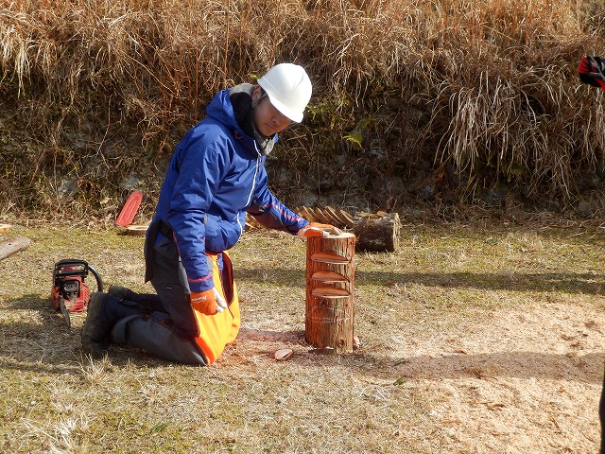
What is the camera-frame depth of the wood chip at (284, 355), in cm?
406.2
